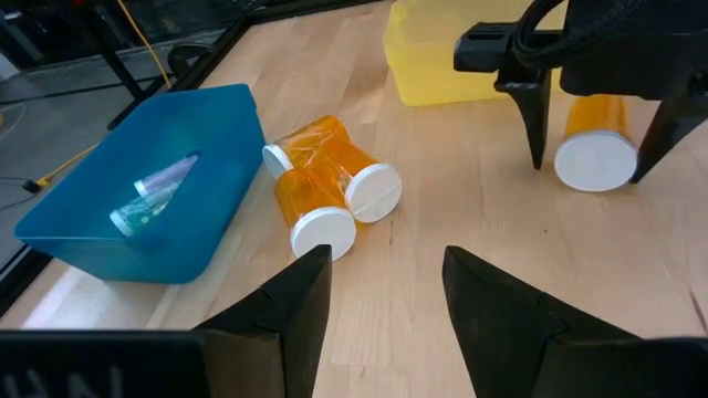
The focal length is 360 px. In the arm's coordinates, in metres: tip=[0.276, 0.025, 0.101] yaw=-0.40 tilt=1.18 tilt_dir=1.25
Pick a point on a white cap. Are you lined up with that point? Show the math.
White cap: at (599, 155)
Spot straight below the gripper: (420, 396)
Error right in the picture: about 0.134 m
Error up in the picture: about 0.122 m
Picture right, in the arm's axes = (cos(yaw), sin(yaw)) = (cos(-0.40), sin(-0.40)) = (0.921, -0.389)
Picture up, in the arm's axes = (-sin(yaw), cos(yaw)) = (0.389, 0.921)
Move = error right * picture right + error up * picture up = 0.134 * (0.921, -0.389) + 0.122 * (0.389, 0.921) = (0.171, 0.060) m
Target = tip + move = (0.276, 0.025) + (0.171, 0.060) = (0.447, 0.085) m
Length of the move = sqrt(0.171^2 + 0.060^2) = 0.181 m
Lined up (within 0.02 m)? 0.181 >= 0.02, so no
